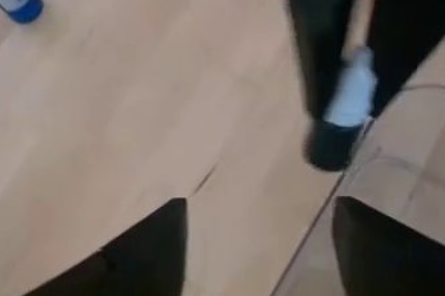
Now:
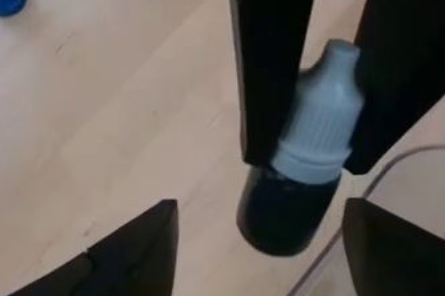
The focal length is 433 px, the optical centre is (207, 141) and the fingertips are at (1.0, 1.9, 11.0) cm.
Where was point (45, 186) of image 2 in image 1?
[95, 164]
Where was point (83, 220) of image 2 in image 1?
[133, 188]
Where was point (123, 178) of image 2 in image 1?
[160, 148]
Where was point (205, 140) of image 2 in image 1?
[225, 106]
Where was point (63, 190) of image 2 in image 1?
[111, 165]
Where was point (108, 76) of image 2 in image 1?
[130, 63]
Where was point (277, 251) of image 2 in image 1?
[329, 167]
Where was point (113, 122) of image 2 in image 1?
[143, 102]
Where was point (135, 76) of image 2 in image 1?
[153, 60]
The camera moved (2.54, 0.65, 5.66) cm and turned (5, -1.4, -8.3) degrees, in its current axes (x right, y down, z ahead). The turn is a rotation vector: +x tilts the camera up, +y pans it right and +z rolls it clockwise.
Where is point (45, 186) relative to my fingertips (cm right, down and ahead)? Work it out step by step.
Match in image 1: (95, 164)
Lens distortion: small
With the camera's turn undone = (95, 164) rotated by (-5, 1.4, 8.3) degrees = (101, 186)
Shift in x = 101 − 45 = 56 px
Pixels from centre = 101 − 207 = -106 px
Depth = (focal length × move right − pixels from centre × move ahead) ÷ shift = (433 × 2.54 − (-106) × 5.66) ÷ 56 = (1099.82 − (-599.96)) ÷ 56 = 1699.78 ÷ 56 = 30.4 cm
Right of the camera = (x − centre x) × depth ÷ focal length = (45 − 207) × 30.4 ÷ 433 = -11.4 cm
Down from the camera = (y − centre y) × depth ÷ focal length = (186 − 141) × 30.4 ÷ 433 = 3.2 cm
Offset = (right, down, depth) − fingertips = (-11.4, 3.2, 30.4) − (1.0, 1.9, 11.0) = (-12.4, 1.3, 19.4) cm
Between the fingers? no
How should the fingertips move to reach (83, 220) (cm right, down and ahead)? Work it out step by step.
Match in image 1: (133, 188)
Lens distortion: small
With the camera's turn undone = (133, 188) rotated by (-5, 1.4, 8.3) degrees = (134, 216)
Shift in x = 134 − 83 = 51 px
Pixels from centre = 134 − 207 = -73 px
Depth = (focal length × move right − pixels from centre × move ahead) ÷ shift = (433 × 2.54 − (-73) × 5.66) ÷ 51 = (1099.82 − (-413.18)) ÷ 51 = 1513 ÷ 51 = 29.7 cm
Right of the camera = (x − centre x) × depth ÷ focal length = (83 − 207) × 29.7 ÷ 433 = -8.5 cm
Down from the camera = (y − centre y) × depth ÷ focal length = (220 − 141) × 29.7 ÷ 433 = 5.4 cm
Offset = (right, down, depth) − fingertips = (-8.5, 5.4, 29.7) − (1.0, 1.9, 11.0) = (-9.5, 3.5, 18.7) cm
Between the fingers? no
